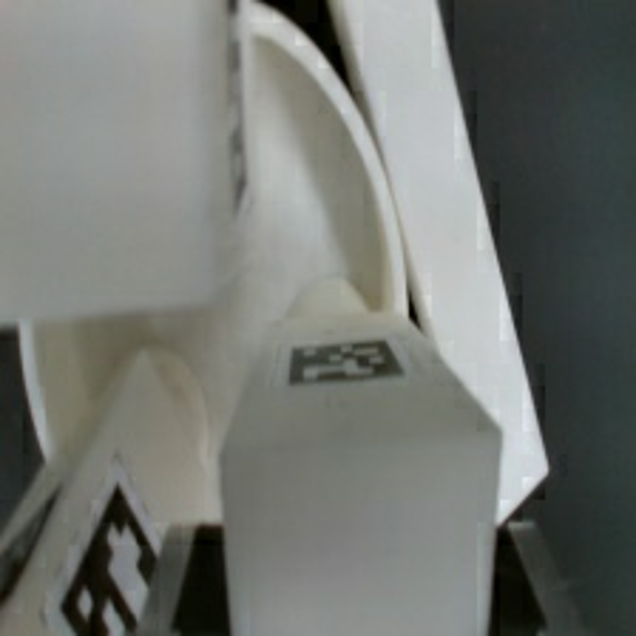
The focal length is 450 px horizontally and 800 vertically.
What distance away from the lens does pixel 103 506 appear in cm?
9.7

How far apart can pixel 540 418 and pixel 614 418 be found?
0.03 meters

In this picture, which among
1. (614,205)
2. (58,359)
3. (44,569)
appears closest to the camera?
(44,569)

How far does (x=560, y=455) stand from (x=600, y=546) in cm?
3.2

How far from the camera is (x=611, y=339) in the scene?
16.1 centimetres

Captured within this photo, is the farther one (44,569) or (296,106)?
(296,106)

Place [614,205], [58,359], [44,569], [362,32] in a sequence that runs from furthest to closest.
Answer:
[614,205] > [58,359] > [362,32] > [44,569]

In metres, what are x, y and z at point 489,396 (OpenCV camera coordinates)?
(0.048, 0.013, 0.129)

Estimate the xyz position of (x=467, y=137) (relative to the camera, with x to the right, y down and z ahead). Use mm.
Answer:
(37, -25, 115)

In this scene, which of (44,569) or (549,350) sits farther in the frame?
(549,350)

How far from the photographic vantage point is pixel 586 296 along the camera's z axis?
0.516 feet

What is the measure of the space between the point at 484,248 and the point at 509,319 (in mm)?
15

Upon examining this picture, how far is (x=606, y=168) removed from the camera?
0.15 m

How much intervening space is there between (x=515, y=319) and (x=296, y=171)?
82 mm

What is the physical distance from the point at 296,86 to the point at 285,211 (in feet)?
0.07

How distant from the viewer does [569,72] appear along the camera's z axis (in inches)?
5.62

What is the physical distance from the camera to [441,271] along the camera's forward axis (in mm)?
121

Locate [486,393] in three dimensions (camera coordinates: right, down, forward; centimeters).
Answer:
(4.7, 1.3, 12.8)

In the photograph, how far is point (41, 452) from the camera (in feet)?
0.49

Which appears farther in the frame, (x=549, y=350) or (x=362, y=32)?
(x=549, y=350)

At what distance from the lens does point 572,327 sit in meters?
0.16

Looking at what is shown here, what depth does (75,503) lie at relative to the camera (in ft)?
0.30

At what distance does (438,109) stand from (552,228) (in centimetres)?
6.3
